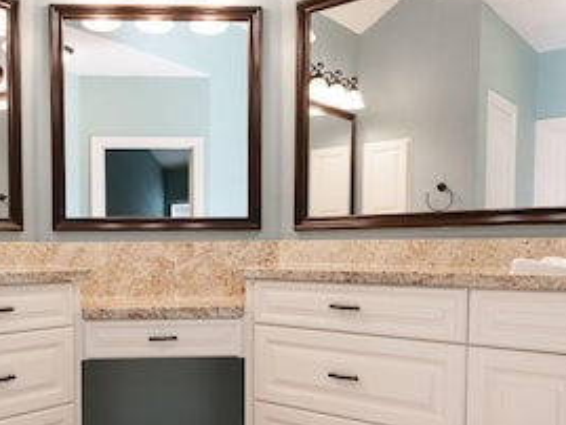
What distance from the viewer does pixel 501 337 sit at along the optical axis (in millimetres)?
1596

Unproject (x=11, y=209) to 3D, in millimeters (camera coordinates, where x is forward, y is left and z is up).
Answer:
(2212, 1114, 16)

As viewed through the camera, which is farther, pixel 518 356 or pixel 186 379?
pixel 186 379

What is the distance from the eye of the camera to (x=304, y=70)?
8.34 ft

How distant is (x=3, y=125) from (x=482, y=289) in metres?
1.83

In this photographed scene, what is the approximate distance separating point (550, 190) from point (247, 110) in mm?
1171

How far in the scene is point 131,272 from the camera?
2360 millimetres

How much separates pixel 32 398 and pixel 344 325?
40.1 inches

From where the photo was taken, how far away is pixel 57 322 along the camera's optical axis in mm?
1789

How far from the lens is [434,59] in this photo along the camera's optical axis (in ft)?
7.57

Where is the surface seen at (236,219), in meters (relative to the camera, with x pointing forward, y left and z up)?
(2.48, 0.21, -0.04)

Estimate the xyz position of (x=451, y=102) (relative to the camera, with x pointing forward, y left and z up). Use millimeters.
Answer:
(2262, -575, 383)

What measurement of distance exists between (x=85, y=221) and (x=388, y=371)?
1348mm

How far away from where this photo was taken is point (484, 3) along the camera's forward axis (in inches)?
87.8

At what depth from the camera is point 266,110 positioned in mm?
2576

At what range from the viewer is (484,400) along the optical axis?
5.26 ft

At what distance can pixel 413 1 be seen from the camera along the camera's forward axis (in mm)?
2366

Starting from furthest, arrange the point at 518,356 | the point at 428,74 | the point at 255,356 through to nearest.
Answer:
the point at 428,74, the point at 255,356, the point at 518,356

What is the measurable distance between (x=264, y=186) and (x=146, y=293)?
69cm

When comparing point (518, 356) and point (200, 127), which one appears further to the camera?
point (200, 127)

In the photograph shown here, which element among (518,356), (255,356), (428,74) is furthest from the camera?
(428,74)

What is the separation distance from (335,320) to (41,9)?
1.77 meters

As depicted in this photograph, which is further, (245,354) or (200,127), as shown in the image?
(200,127)
